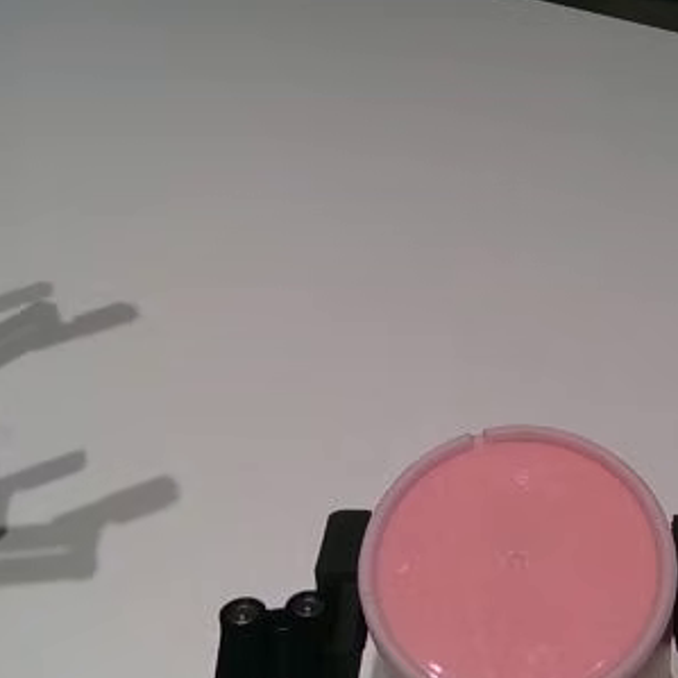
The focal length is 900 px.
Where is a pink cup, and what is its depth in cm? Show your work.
Location: (518, 561)
Opposite edges: (359, 578), (674, 578)
Apparent size = 674 − 359 = 315 px
Physical size ≈ 5.4 cm
Distance = focal length × physical size ÷ apparent size = 900 × 5.4 ÷ 315 = 15.4 cm
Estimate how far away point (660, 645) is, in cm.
14.9
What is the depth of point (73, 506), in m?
0.267
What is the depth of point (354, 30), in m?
0.406
